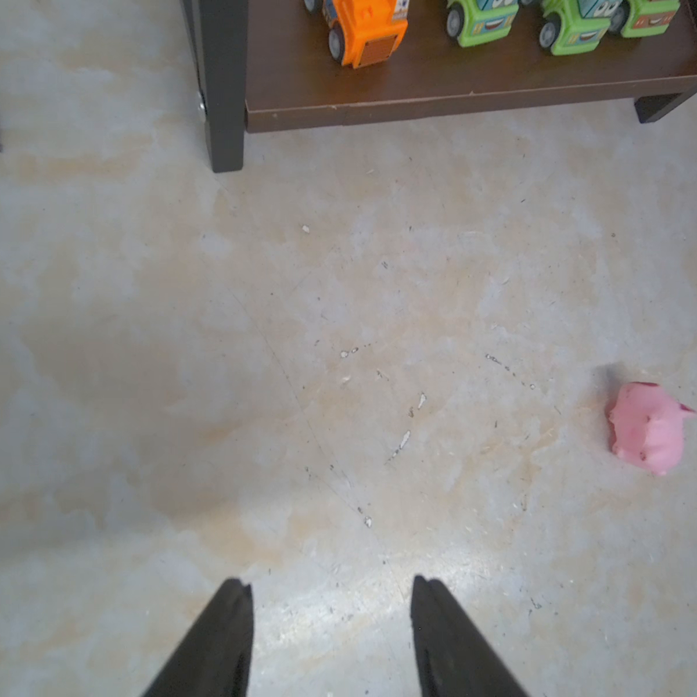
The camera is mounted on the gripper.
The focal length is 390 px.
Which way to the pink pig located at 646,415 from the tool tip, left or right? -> right
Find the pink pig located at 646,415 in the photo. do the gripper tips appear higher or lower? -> lower
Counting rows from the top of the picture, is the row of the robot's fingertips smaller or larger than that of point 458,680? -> smaller
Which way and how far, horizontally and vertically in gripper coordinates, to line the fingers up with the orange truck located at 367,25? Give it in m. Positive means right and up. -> (+0.019, +0.130)
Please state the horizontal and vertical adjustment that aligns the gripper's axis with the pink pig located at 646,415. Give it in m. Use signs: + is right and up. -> (+0.173, -0.027)
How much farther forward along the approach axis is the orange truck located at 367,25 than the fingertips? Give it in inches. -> 5.1
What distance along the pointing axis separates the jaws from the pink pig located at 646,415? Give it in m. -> 0.110
